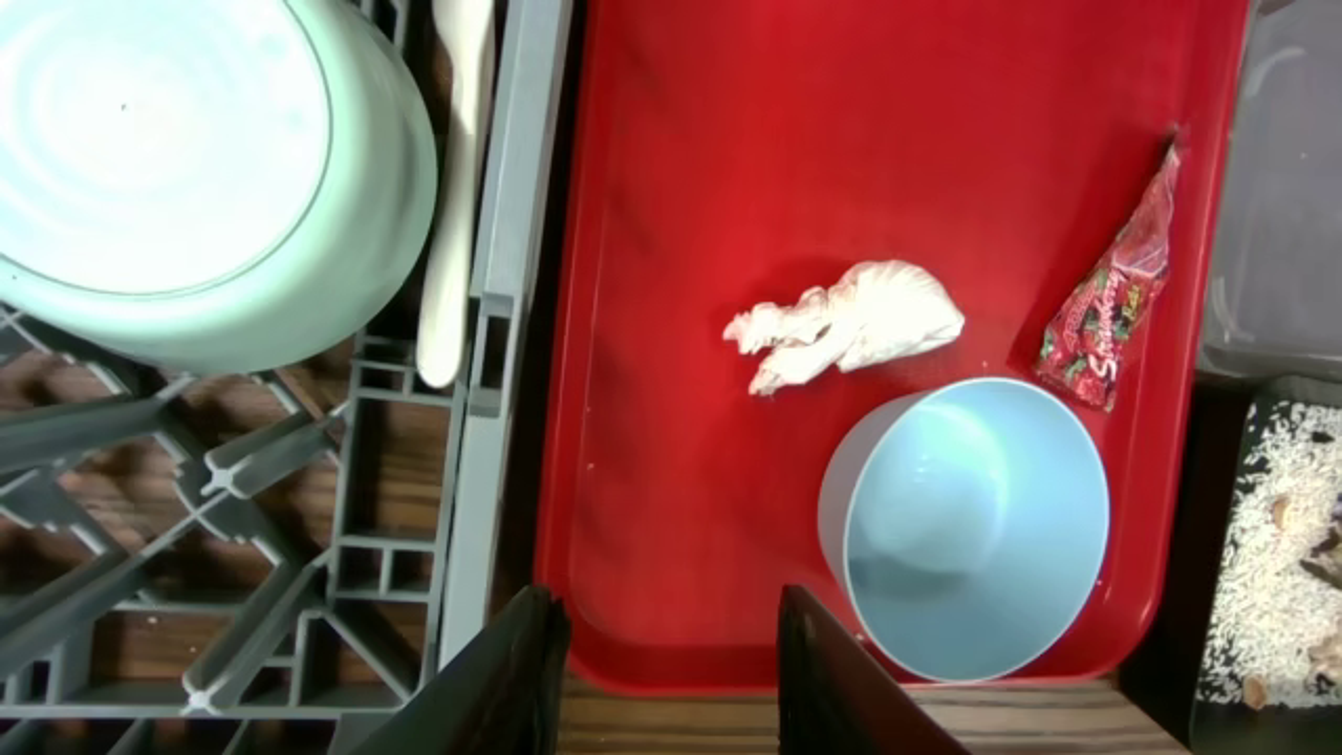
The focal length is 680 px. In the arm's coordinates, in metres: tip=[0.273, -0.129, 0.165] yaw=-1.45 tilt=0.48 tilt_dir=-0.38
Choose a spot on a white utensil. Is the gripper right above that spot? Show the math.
White utensil: pixel (441, 347)
Going straight down, the gripper lands at: (562, 451)
Gap right in the image ≈ -0.041 m
Gap up in the image ≈ 0.038 m
Image right, in the arm's axes = (cos(yaw), sin(yaw)) = (cos(-1.45), sin(-1.45)) = (0.121, -0.993)
Image up, in the arm's axes = (-sin(yaw), cos(yaw)) = (0.993, 0.121)
Move = gap right × image right + gap up × image up = -0.041 × (0.121, -0.993) + 0.038 × (0.993, 0.121) = (0.033, 0.045) m
Target = tip + move = (0.273, -0.129) + (0.033, 0.045) = (0.306, -0.084) m
Length of the move = √(0.033² + 0.045²) = 0.056 m
Lined up (within 0.02 m)? 0.056 ≥ 0.02, so no
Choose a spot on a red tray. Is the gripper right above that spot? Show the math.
Red tray: pixel (929, 133)
Going straight down, the gripper lands at: (562, 451)
Gap right in the image ≈ 0.156 m
Gap up in the image ≈ 0.133 m
Image right, in the arm's axes = (cos(yaw), sin(yaw)) = (cos(-1.45), sin(-1.45)) = (0.121, -0.993)
Image up, in the arm's axes = (-sin(yaw), cos(yaw)) = (0.993, 0.121)
Move = gap right × image right + gap up × image up = 0.156 × (0.121, -0.993) + 0.133 × (0.993, 0.121) = (0.151, -0.139) m
Target = tip + move = (0.273, -0.129) + (0.151, -0.139) = (0.424, -0.268) m
Length of the move = √(0.151² + (-0.139)²) = 0.205 m
Lined up (within 0.02 m)? 0.205 ≥ 0.02, so no
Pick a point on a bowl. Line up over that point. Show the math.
Bowl: pixel (967, 489)
Going straight down, the gripper lands at: (562, 451)
Gap right in the image ≈ 0.183 m
Gap up in the image ≈ -0.023 m
Image right, in the arm's axes = (cos(yaw), sin(yaw)) = (cos(-1.45), sin(-1.45)) = (0.121, -0.993)
Image up, in the arm's axes = (-sin(yaw), cos(yaw)) = (0.993, 0.121)
Move = gap right × image right + gap up × image up = 0.183 × (0.121, -0.993) + (-0.023) × (0.993, 0.121) = (-0.001, -0.185) m
Target = tip + move = (0.273, -0.129) + (-0.001, -0.185) = (0.272, -0.314) m
Length of the move = √((-0.001)² + (-0.185)²) = 0.185 m
Already lined up (within 0.02 m)? 0.185 ≥ 0.02, so no
